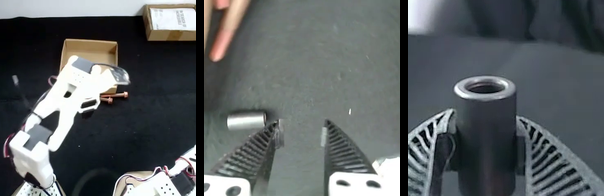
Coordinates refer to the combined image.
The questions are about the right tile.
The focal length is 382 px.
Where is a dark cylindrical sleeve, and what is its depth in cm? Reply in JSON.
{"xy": [484, 144], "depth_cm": 12.0}
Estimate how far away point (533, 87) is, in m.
0.405
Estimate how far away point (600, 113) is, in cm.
35.5
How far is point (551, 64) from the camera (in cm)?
44.4
